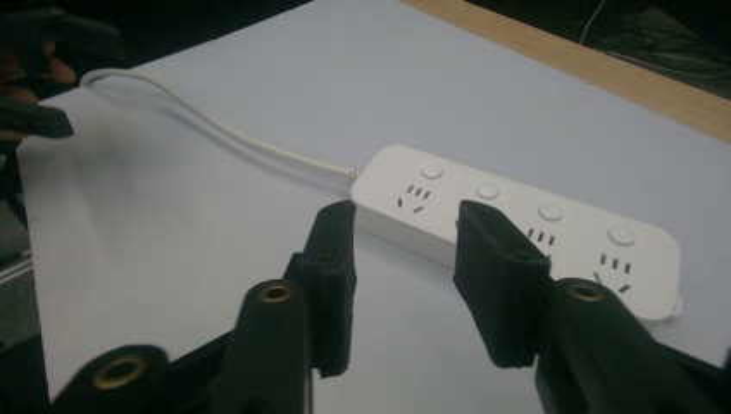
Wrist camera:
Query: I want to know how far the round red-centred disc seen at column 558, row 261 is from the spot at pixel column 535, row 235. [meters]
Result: Round red-centred disc not visible.
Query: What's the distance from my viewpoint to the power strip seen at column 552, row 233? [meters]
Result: 0.228 m.
